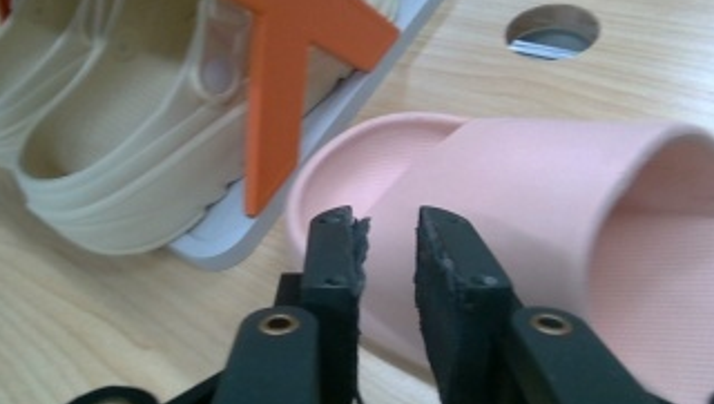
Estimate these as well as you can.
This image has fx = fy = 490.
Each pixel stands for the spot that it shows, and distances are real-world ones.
What distance separates pixel (641, 61) from pixel (43, 5)? A rough figure will do. Tell me briefly. Estimated: 356 mm.
Please tell me whether pixel (344, 166) or pixel (43, 5) is farther from the camera. Tell me briefly. Pixel (43, 5), it's more distant.
Is pixel (175, 217) out past 120 mm from the camera? yes
How far does the camera sit from pixel (79, 210)? A rough figure will do. Tell me briefly. About 207 mm from the camera.
